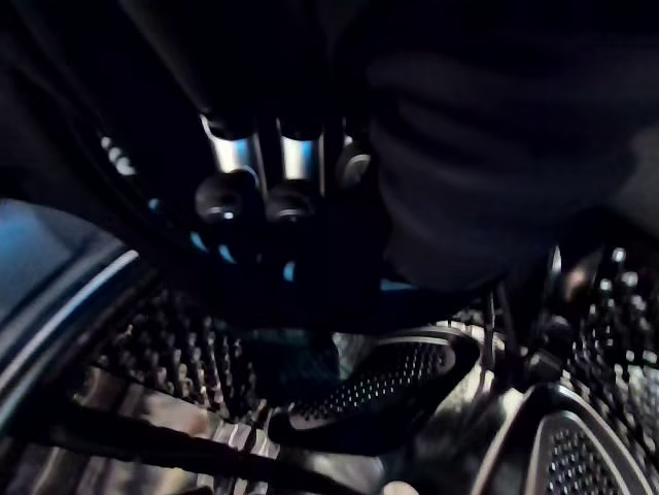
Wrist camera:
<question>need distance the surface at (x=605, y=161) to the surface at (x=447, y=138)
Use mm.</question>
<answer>approx. 35 mm</answer>
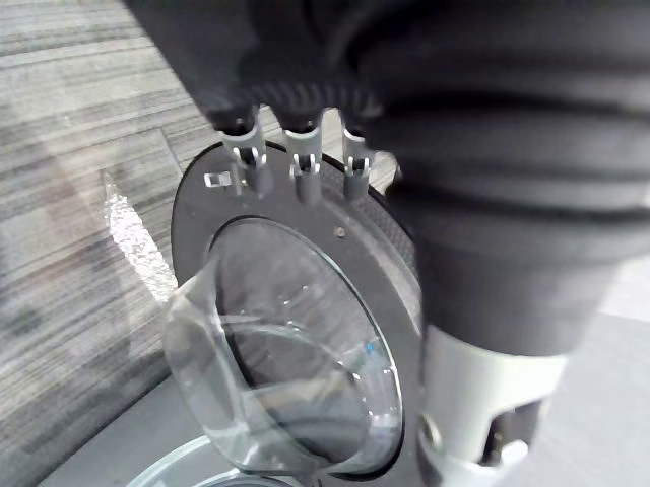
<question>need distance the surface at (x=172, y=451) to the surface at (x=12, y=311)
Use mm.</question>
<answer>approx. 341 mm</answer>
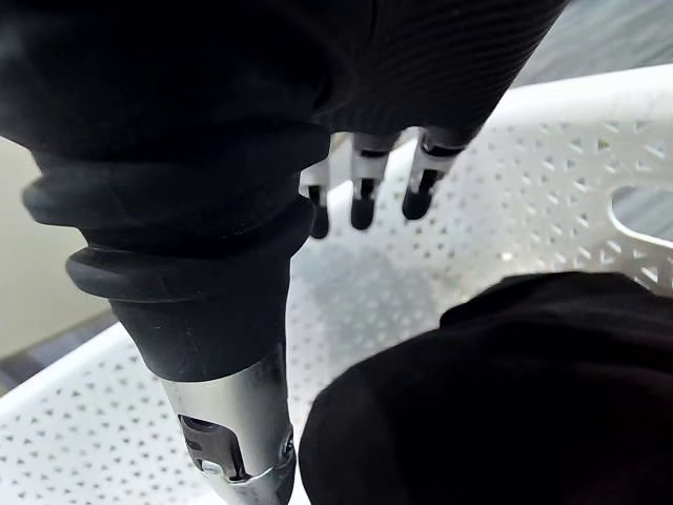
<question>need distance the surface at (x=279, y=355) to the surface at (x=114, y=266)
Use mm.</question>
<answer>approx. 41 mm</answer>
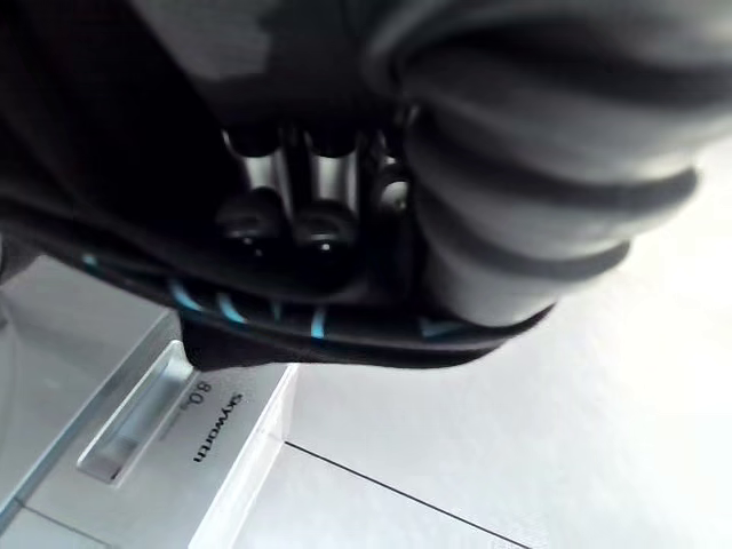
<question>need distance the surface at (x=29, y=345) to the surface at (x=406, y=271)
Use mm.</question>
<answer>approx. 355 mm</answer>
